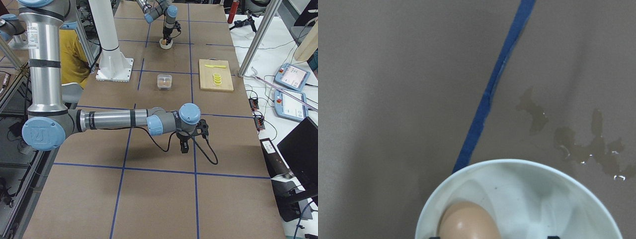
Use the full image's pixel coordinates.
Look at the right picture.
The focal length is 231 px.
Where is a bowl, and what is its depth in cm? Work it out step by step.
Position in the image: (541, 199)
Edges: (428, 199), (597, 199)
Apparent size = 597 - 428 = 169 px
Real size ≈ 11.6 cm
Distance = focal length × real size / apparent size = 231 × 11.6 / 169 = 15.9 cm
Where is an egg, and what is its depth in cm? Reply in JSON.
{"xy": [468, 223], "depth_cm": 15.8}
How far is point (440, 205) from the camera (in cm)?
17.2
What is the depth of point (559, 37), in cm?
16.1
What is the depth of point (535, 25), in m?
0.164
